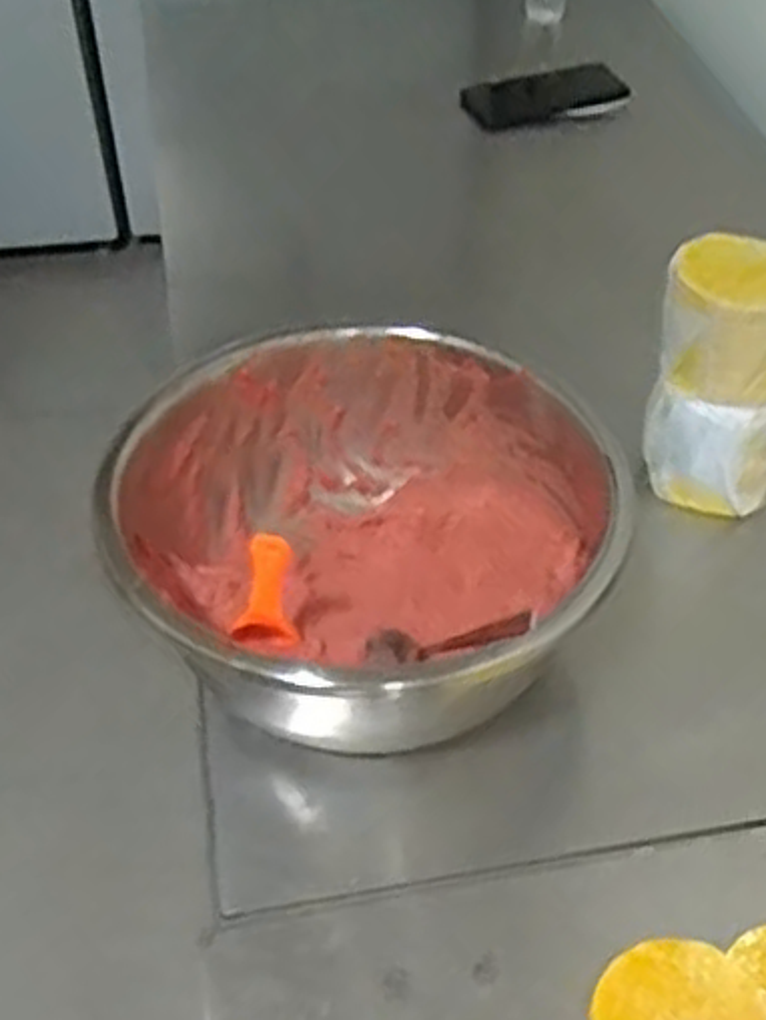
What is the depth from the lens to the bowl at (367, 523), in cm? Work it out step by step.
Opposite edges: (95, 530), (634, 530)
Actual size across the line of sight ≈ 31.8 cm
Apparent size = 634 - 95 = 539 px
Focal length ≈ 1180 px
Distance = focal length × actual size / apparent size = 1180 × 31.8 / 539 = 69.6 cm
